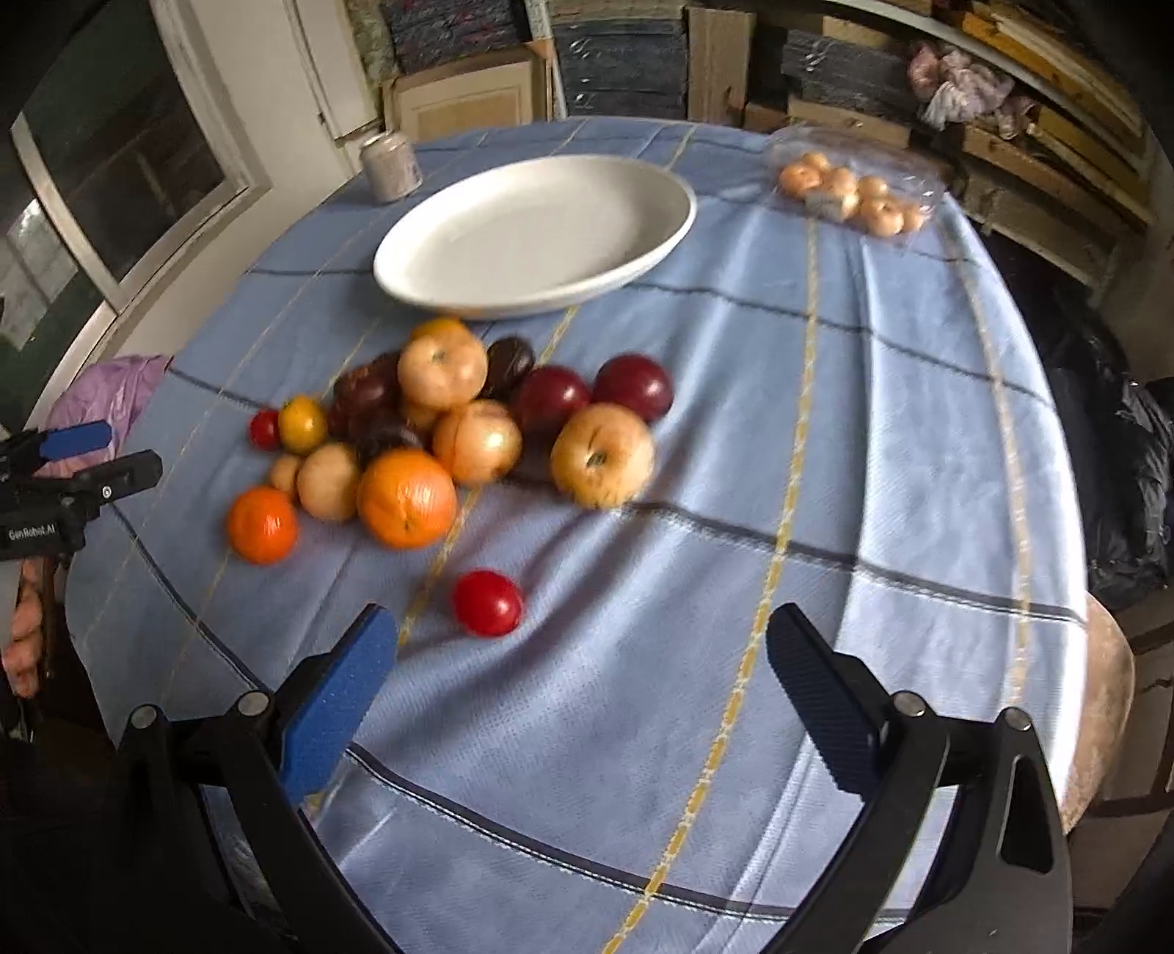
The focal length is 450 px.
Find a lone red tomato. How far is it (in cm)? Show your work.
Position in the image: (487, 602)
Endpoints: (487, 569), (487, 638)
Span in the image = 638 - 569 = 69 px
True span ≈ 2.9 cm
Distance from the camera = focal length · true span / span in the image = 450 · 2.9 / 69 = 18.9 cm
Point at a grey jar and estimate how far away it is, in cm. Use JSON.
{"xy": [389, 165], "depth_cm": 40.2}
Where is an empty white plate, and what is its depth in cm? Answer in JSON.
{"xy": [536, 235], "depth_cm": 33.3}
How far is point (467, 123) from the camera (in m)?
1.062
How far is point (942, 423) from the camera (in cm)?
20.4
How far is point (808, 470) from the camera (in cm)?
20.7
